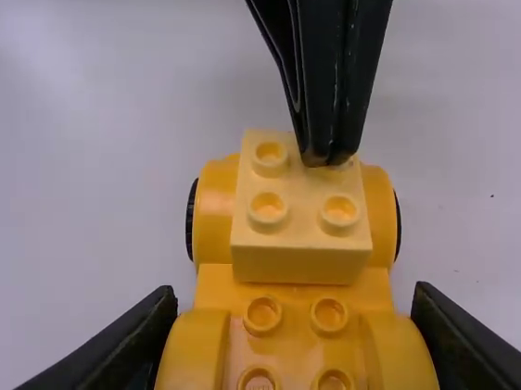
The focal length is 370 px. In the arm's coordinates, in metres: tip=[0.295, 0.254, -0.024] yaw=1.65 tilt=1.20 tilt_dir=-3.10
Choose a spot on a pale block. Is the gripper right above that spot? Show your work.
Pale block: pixel (300, 257)
Where the gripper would land: (295, 305)
Offset right in the picture ≈ 0.000 m
Offset up in the picture ≈ 0.005 m
Picture right, in the arm's axes = (cos(yaw), sin(yaw)) = (cos(1.65), sin(1.65)) = (-0.079, 0.997)
Picture up, in the arm's axes = (-sin(yaw), cos(yaw)) = (-0.997, -0.079)
Move = offset right × picture right + offset up × picture up = 0.000 × (-0.079, 0.997) + 0.005 × (-0.997, -0.079) = (-0.005, 0.000) m
Goal = tip + move = (0.295, 0.254) + (-0.005, 0.000) = (0.290, 0.254) m
Length of the move = √((-0.005)² + 0.000²) = 0.005 m
Lined up (within 0.02 m)? 0.005 < 0.02, so yes
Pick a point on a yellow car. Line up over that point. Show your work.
Yellow car: pixel (297, 345)
Where the gripper would land: (295, 305)
Offset right in the picture ≈ 0.000 m
Offset up in the picture ≈ -0.011 m
Picture right, in the arm's axes = (cos(yaw), sin(yaw)) = (cos(1.65), sin(1.65)) = (-0.079, 0.997)
Picture up, in the arm's axes = (-sin(yaw), cos(yaw)) = (-0.997, -0.079)
Move = offset right × picture right + offset up × picture up = 0.000 × (-0.079, 0.997) + (-0.011) × (-0.997, -0.079) = (0.011, 0.001) m
Goal = tip + move = (0.295, 0.254) + (0.011, 0.001) = (0.306, 0.255) m
Length of the move = √(0.011² + 0.001²) = 0.011 m
Lined up to begin with (within 0.02 m)? 0.011 < 0.02, so yes
